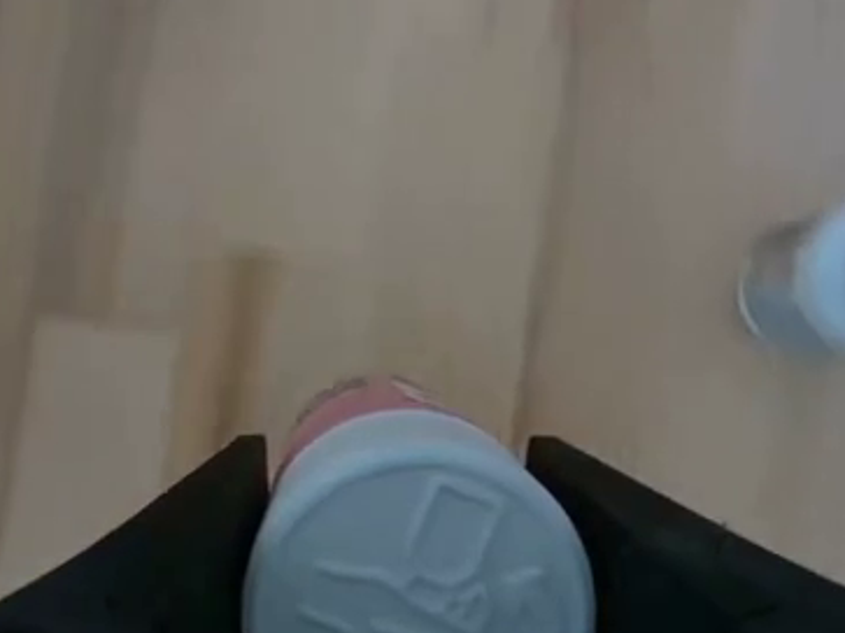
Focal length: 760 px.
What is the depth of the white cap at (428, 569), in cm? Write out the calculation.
Real span ≈ 3.6 cm
Edges: (247, 569), (590, 569)
Span in pixels = 590 - 247 = 343 px
Distance = focal length * real span / span in pixels = 760 * 3.6 / 343 = 8.0 cm
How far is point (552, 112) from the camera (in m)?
0.20
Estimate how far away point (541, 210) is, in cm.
20.2
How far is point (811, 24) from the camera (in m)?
0.20
